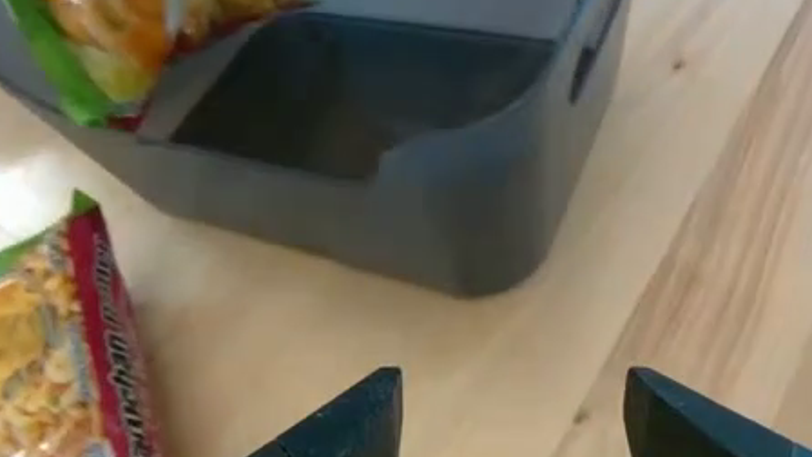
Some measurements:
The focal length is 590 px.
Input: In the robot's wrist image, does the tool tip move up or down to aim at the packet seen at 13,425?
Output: Down.
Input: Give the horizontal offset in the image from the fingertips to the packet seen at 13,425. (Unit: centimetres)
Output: 13.1 cm left.
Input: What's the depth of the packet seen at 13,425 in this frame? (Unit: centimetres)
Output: 15.8 cm.
